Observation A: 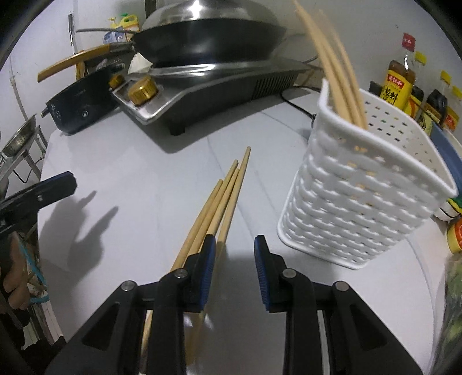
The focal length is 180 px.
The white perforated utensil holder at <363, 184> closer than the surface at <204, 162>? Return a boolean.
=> true
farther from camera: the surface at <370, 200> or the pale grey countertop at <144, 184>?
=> pale grey countertop at <144, 184>
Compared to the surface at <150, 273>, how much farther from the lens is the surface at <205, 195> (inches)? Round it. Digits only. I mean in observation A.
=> 2
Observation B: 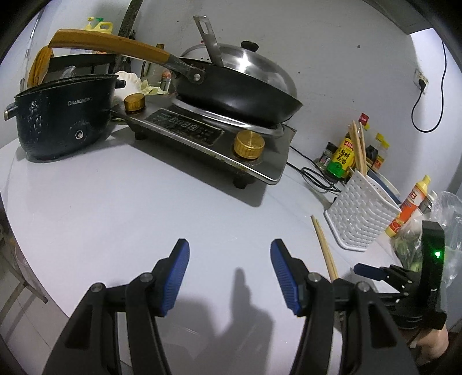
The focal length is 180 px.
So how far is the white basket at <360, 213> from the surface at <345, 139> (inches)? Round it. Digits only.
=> 14
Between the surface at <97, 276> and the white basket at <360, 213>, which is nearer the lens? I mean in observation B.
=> surface at <97, 276>
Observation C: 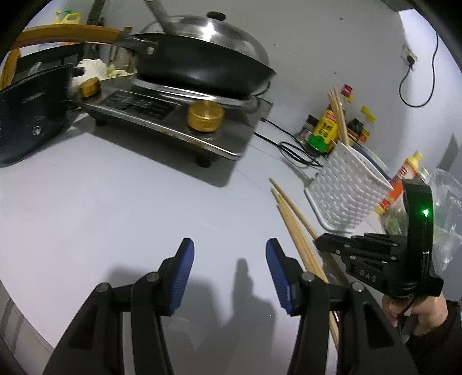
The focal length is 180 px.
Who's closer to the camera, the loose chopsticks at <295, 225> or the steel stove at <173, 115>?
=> steel stove
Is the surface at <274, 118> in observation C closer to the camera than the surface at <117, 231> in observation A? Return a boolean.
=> false
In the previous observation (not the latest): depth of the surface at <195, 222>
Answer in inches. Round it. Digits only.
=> 8
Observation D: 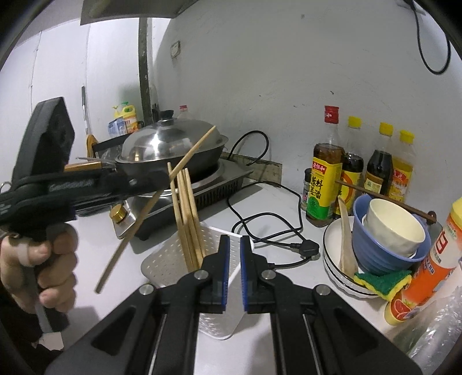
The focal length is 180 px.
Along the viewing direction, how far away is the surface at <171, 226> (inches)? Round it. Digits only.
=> 16
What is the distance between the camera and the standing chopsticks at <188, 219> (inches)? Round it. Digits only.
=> 9
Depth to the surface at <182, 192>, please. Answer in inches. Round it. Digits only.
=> 9
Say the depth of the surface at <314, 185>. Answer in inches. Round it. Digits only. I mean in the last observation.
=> 14
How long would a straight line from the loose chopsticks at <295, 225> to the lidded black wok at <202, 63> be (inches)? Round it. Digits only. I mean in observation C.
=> 10
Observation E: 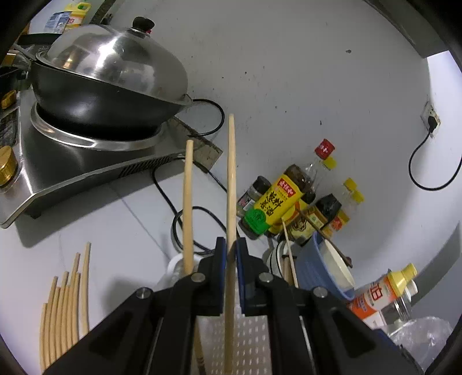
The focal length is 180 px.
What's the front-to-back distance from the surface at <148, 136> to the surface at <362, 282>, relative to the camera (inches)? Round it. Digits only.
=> 8
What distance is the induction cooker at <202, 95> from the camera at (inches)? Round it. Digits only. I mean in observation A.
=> 8
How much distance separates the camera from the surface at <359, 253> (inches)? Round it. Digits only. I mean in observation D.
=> 8
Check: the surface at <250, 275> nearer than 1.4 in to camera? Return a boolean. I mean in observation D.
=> false
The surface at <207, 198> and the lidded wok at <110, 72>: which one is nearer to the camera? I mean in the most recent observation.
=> lidded wok at <110, 72>
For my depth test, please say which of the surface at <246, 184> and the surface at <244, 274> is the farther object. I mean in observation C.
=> surface at <246, 184>
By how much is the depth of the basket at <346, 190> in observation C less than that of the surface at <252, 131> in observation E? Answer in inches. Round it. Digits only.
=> 9
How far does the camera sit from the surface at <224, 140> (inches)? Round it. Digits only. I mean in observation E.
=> 18
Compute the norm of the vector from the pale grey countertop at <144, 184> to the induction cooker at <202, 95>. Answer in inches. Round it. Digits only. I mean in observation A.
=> 5
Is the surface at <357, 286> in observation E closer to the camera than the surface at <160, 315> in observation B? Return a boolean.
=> false
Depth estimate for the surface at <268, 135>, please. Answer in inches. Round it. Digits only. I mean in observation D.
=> 21
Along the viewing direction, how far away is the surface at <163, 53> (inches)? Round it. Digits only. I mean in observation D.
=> 30
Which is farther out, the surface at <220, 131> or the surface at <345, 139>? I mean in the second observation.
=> surface at <345, 139>
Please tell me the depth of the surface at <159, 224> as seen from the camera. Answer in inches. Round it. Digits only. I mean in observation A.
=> 6
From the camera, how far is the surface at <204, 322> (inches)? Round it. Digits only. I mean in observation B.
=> 5
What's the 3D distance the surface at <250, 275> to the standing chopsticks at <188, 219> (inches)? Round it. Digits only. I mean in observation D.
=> 6
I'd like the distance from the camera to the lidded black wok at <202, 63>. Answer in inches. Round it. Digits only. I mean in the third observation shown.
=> 8
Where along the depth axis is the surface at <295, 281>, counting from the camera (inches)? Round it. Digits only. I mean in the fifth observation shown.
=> 10
